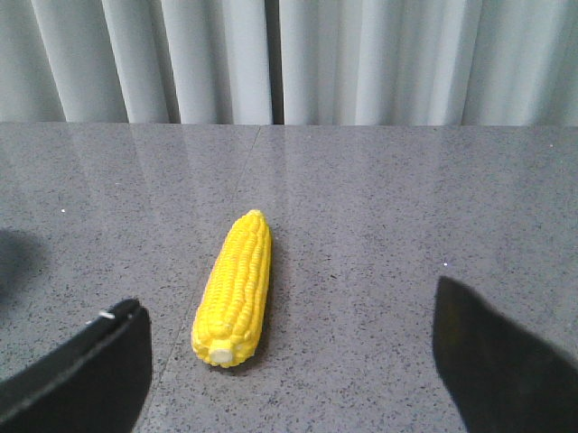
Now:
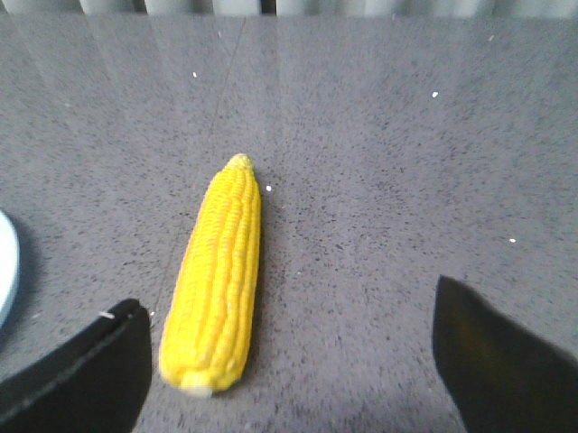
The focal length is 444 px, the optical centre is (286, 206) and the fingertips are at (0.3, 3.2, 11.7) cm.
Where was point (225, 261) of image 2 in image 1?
[244, 268]
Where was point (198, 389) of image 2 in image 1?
[221, 352]
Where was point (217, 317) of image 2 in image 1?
[238, 300]
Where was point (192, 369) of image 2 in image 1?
[219, 335]
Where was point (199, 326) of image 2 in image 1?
[224, 305]
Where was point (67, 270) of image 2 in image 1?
[115, 292]
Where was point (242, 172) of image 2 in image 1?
[257, 218]
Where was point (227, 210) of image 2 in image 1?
[245, 238]
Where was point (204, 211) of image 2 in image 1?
[228, 241]
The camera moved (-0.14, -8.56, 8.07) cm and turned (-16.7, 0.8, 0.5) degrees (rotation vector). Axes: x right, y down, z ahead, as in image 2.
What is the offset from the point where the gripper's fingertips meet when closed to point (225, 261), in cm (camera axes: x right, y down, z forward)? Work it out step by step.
Match in image 1: (244, 268)
Lens distortion: small
With the camera's turn undone = (244, 268) rotated by (16.7, -0.8, -0.5) degrees = (238, 138)
Shift in y = 138 - 261 = -123 px
Pixels from centre = 138 - 206 = -68 px
Depth = (focal length * move down - pixels from centre * move ahead) / shift = (444 * (-8.56) - (-68) * 8.07) / (-123) = (-3800.64 - (-548.76)) / (-123) = -3251.88 / (-123) = 26.4 cm
Right of the camera = (x - centre x) * depth / focal length = (225 - 286) * 26.4 / 444 = -3.6 cm
Down from the camera = (y - centre y) * depth / focal length = (261 - 206) * 26.4 / 444 = 3.3 cm
From the fingertips = (right, down, depth) - fingertips = (-3.6, 3.3, 26.4) - (0.3, 3.2, 11.7) = (-3.9, 0.1, 14.7) cm
Would closing now pinch that exact spot? no
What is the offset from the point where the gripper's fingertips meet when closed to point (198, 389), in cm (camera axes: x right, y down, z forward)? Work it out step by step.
Match in image 1: (221, 352)
Lens distortion: small
With the camera's turn undone = (221, 352) rotated by (16.7, -0.8, -0.5) degrees = (219, 218)
Shift in y = 218 - 389 = -171 px
Pixels from centre = 218 - 206 = 12 px
Depth = (focal length * move down - pixels from centre * move ahead) / shift = (444 * (-8.56) - 12 * 8.07) / (-171) = (-3800.64 - 96.84) / (-171) = -3897.48 / (-171) = 22.8 cm
Right of the camera = (x - centre x) * depth / focal length = (198 - 286) * 22.8 / 444 = -4.5 cm
Down from the camera = (y - centre y) * depth / focal length = (389 - 206) * 22.8 / 444 = 9.4 cm
From the fingertips = (right, down, depth) - fingertips = (-4.5, 9.4, 22.8) - (0.3, 3.2, 11.7) = (-4.8, 6.2, 11.1) cm
Would closing now pinch that exact spot? no
